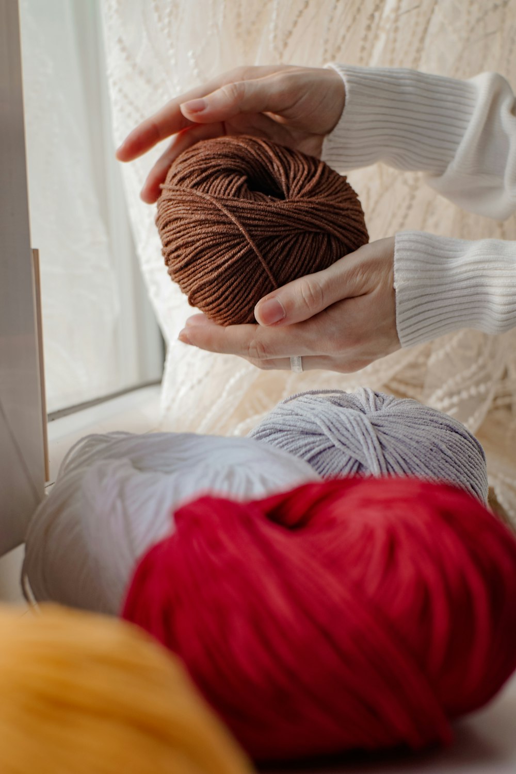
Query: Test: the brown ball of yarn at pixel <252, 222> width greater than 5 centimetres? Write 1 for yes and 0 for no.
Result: 1
